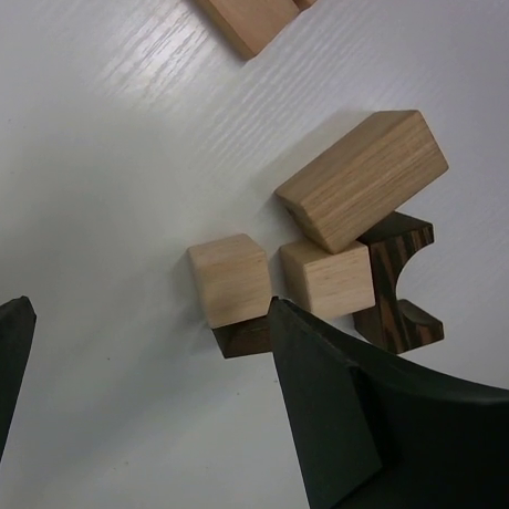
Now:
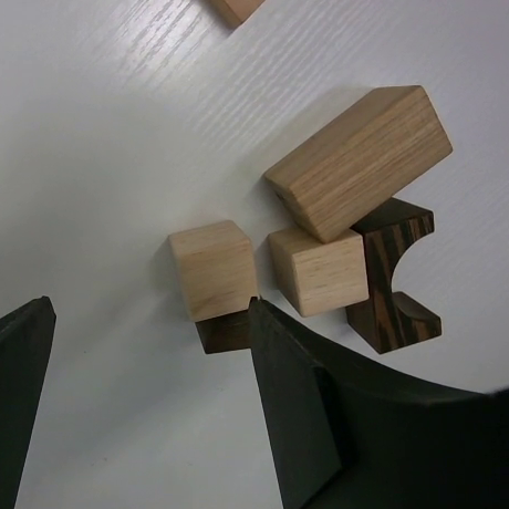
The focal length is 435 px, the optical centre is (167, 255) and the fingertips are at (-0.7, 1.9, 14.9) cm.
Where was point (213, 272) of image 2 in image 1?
[232, 282]
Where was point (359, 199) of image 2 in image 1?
[364, 213]
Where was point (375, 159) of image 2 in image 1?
[378, 177]
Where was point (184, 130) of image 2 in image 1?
[199, 150]
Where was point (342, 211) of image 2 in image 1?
[349, 224]
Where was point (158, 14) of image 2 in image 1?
[179, 48]
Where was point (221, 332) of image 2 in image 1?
[240, 337]
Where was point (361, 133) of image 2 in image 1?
[365, 153]
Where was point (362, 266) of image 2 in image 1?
[368, 274]
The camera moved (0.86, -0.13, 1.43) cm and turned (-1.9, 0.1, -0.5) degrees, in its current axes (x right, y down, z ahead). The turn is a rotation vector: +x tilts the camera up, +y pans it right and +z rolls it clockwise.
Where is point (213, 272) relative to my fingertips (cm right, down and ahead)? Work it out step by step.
In image 1: (232, 282)
Lens distortion: small
Without the rotation = (232, 282) rotated by (1.9, -0.1, 0.5) degrees = (231, 268)
Disparity in x = 231 − 213 = 18 px
Pixels from centre = 231 − 167 = 64 px
Depth = (focal length × move right − pixels from centre × move ahead) ÷ disparity = (435 × 0.86 − 64 × 1.43) ÷ 18 = (374.1 − 91.52) ÷ 18 = 282.58 ÷ 18 = 15.7 cm
Right of the camera = (x − centre x) × depth ÷ focal length = (213 − 167) × 15.7 ÷ 435 = 1.7 cm
Down from the camera = (y − centre y) × depth ÷ focal length = (272 − 255) × 15.7 ÷ 435 = 0.6 cm
From the fingertips = (right, down, depth) − fingertips = (1.7, 0.6, 15.7) − (-0.7, 1.9, 14.9) = (2.4, -1.3, 0.8) cm
Between the fingers? maybe
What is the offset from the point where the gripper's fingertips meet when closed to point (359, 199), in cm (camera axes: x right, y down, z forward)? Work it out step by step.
In image 1: (364, 213)
Lens distortion: small
Without the rotation = (364, 213) rotated by (1.9, -0.1, 0.5) degrees = (364, 200)
Disparity in x = 364 − 359 = 5 px, too small to triangulate
Estimated depth ≈ 16.3 cm
Right of the camera = (x − centre x) × depth ÷ focal length = (359 − 167) × 16.3 ÷ 435 = 7.2 cm
Down from the camera = (y − centre y) × depth ÷ focal length = (199 − 255) × 16.3 ÷ 435 = -2.1 cm
From the fingertips = (right, down, depth) − fingertips = (7.2, -2.1, 16.3) − (-0.7, 1.9, 14.9) = (7.9, -4.0, 1.4) cm
Between the fingers? no
